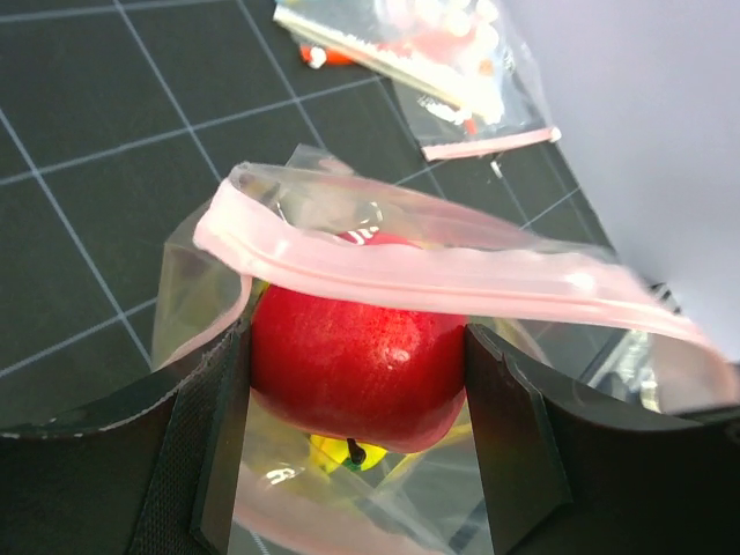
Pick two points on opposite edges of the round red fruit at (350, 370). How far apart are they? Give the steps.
Real size ≈ 6.3 cm
Edges: (251, 355), (463, 389)
Size in pixels = sqrt((463 - 251)^2 + (389 - 355)^2) = 215 px
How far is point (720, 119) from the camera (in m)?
0.51
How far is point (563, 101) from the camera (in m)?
0.62
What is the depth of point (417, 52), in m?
0.48
